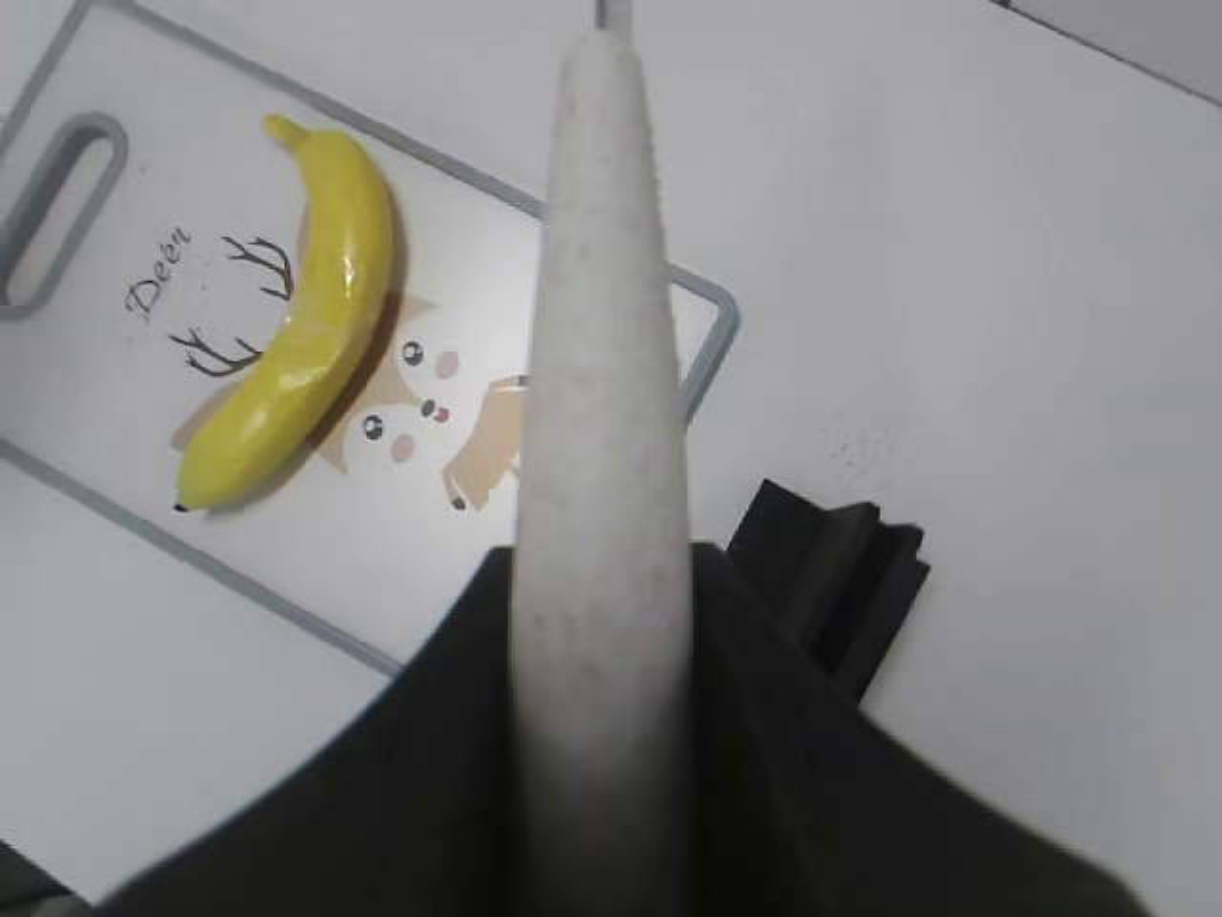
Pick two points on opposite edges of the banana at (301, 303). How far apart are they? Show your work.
Actual size ≈ 16.1 cm
Endpoints: (258, 486), (342, 135)
Apparent size = √((342 − 258)² + (486 − 135)²) = 361 px
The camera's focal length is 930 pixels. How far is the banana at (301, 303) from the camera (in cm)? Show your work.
Distance = focal length × actual size / apparent size = 930 × 16.1 / 361 = 41.5 cm
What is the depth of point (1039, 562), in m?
0.397
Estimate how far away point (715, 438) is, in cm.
41.7
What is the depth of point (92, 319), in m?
0.452
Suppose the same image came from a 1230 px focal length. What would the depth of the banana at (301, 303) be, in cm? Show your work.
Distance = focal length × actual size / apparent size = 1230 × 16.1 / 361 = 54.9 cm
